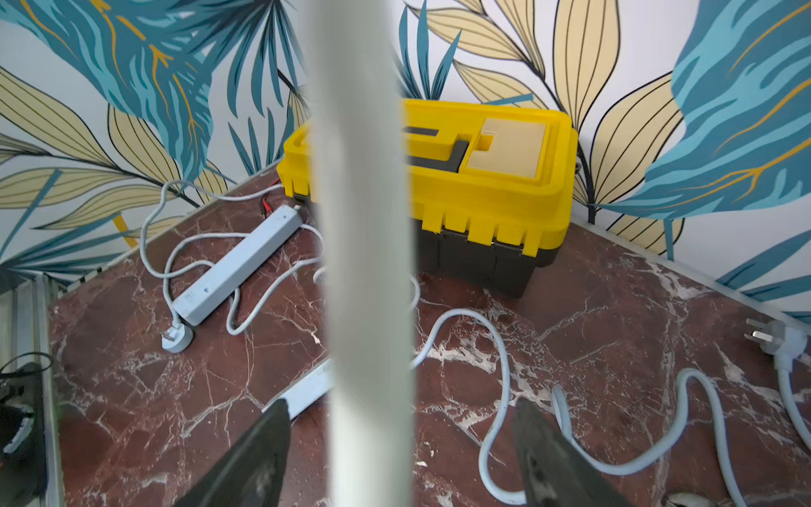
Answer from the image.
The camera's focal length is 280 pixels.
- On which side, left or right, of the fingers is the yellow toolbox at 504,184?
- right
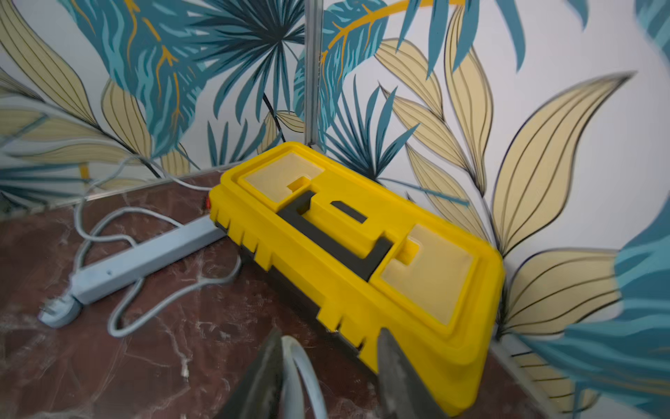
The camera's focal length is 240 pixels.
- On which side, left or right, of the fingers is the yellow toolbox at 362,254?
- right
